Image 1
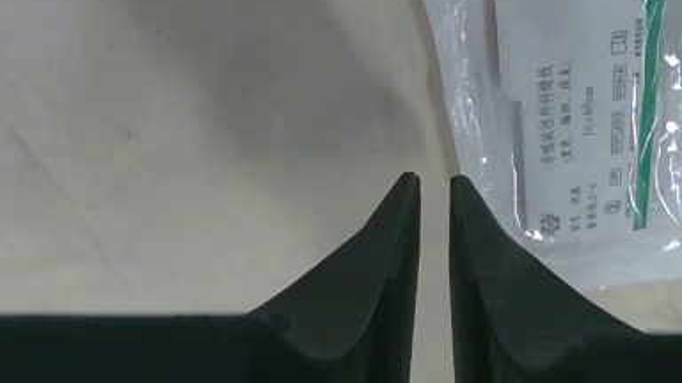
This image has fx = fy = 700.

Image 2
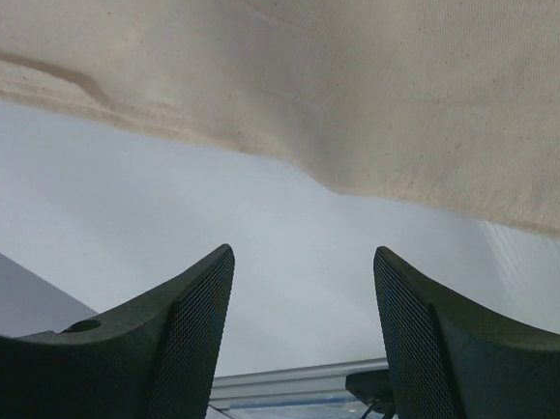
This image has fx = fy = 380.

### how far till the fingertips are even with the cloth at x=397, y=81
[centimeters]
4.5 centimetres.

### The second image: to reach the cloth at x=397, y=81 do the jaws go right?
Yep.

